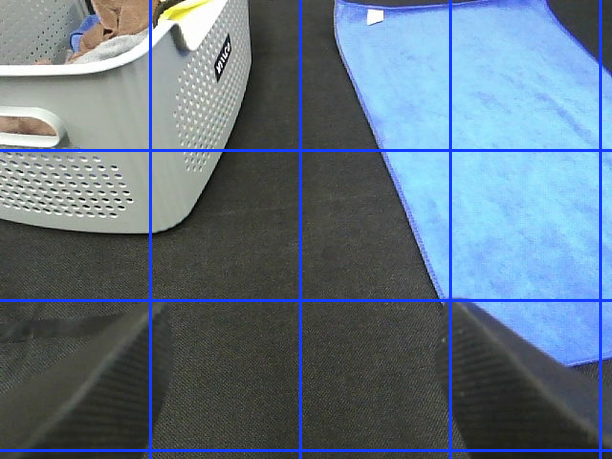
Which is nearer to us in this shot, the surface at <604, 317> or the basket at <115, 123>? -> The basket at <115, 123>, by the look of it.
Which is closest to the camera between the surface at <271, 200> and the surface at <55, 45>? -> the surface at <271, 200>
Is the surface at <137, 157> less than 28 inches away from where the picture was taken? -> yes
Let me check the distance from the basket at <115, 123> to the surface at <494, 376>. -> Looks like 12.4 inches.
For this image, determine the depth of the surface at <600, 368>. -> About 14.3 inches from the camera.
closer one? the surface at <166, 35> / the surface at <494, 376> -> The surface at <494, 376>, it seems.
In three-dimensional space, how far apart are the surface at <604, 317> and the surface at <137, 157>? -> Just about 15.7 inches.
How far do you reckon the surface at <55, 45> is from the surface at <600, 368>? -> Around 25.8 inches, point to point.
